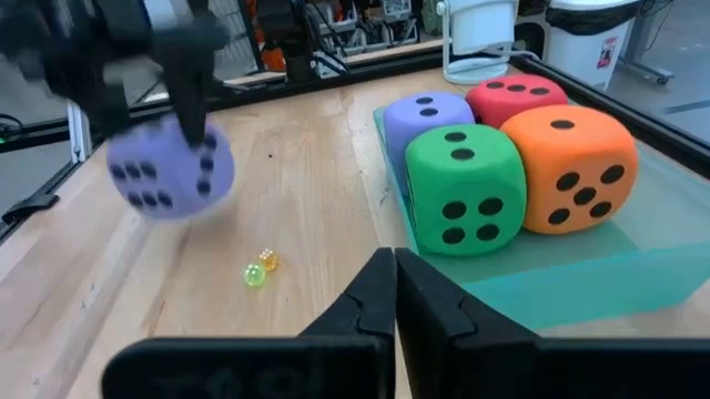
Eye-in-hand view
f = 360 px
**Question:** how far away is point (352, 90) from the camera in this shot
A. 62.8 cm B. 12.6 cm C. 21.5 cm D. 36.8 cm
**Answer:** A.

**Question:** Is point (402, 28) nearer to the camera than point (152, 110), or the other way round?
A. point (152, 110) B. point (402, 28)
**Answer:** A.

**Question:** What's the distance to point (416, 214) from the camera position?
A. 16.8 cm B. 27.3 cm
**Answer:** B.

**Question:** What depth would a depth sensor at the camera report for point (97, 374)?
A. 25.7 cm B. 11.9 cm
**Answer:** A.

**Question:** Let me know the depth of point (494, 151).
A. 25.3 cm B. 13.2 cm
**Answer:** A.

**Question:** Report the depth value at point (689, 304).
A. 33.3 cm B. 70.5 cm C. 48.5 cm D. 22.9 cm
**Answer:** D.

